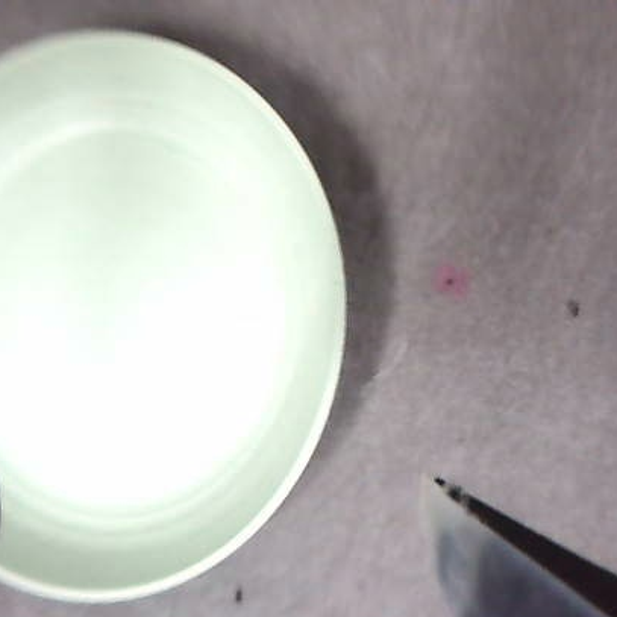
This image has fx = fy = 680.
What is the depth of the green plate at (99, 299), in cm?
24.9
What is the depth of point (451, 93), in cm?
22.5
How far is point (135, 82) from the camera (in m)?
0.26
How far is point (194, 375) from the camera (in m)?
0.26
